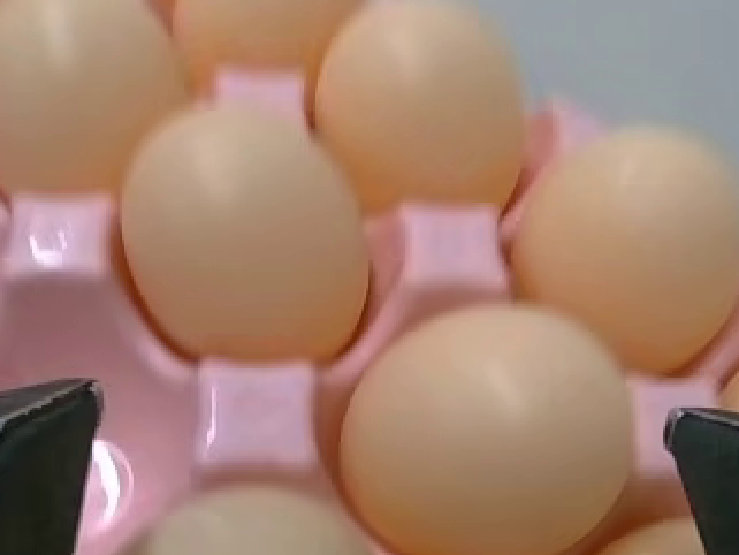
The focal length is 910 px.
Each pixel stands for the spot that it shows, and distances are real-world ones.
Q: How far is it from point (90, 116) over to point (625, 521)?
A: Around 10.8 cm.
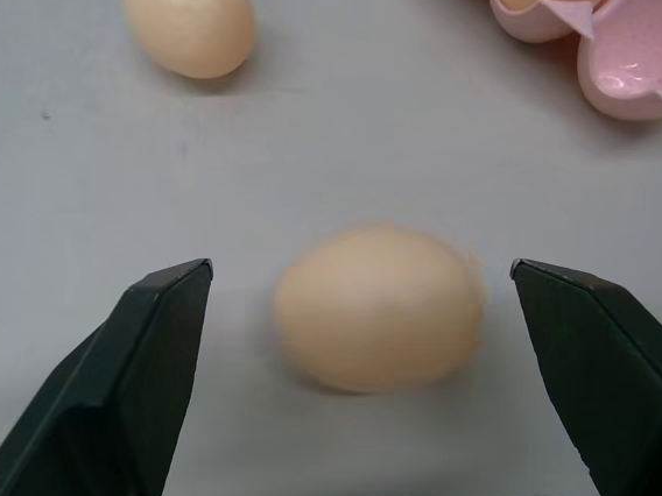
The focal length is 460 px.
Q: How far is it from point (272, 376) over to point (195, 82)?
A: Around 10.8 cm.
